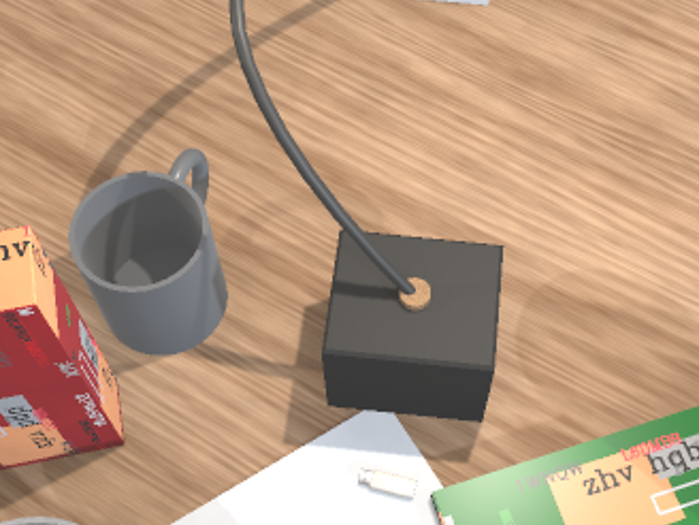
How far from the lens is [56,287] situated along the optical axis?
50.7 cm

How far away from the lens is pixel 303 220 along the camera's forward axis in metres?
0.68

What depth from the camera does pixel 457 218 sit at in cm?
67.6

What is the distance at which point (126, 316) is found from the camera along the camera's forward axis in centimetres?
59.5

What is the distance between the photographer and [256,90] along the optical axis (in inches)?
19.45

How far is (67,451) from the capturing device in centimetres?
60.3

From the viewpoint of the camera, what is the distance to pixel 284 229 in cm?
67.5

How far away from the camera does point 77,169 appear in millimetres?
699

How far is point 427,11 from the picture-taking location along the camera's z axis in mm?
753
